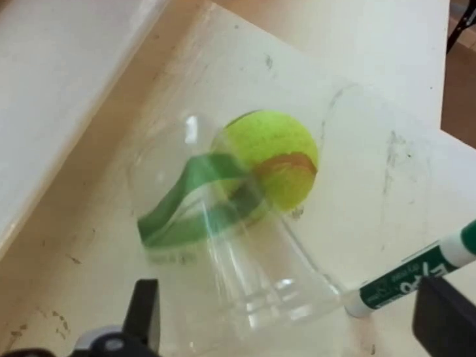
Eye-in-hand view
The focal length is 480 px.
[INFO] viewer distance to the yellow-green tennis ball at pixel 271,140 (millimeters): 256
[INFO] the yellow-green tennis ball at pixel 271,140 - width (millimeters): 56
